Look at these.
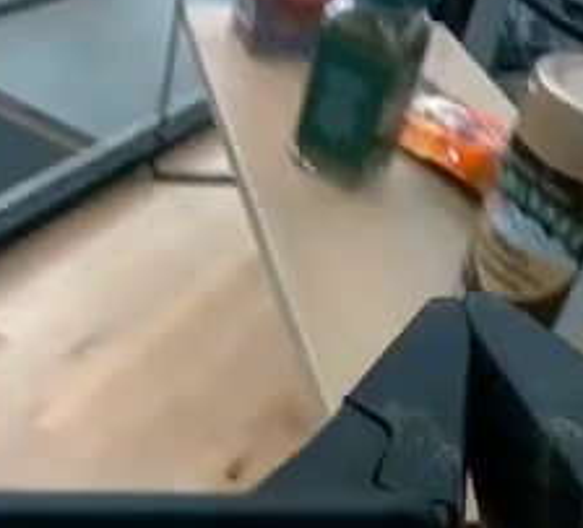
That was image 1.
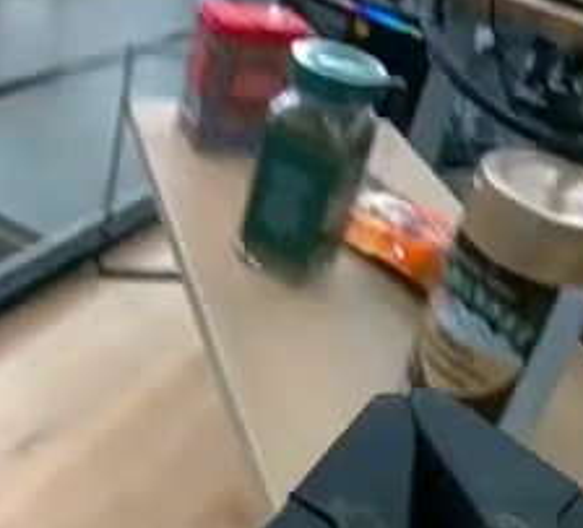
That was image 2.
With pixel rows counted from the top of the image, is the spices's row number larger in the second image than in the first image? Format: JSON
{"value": "yes"}
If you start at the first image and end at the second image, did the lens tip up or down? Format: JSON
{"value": "up"}
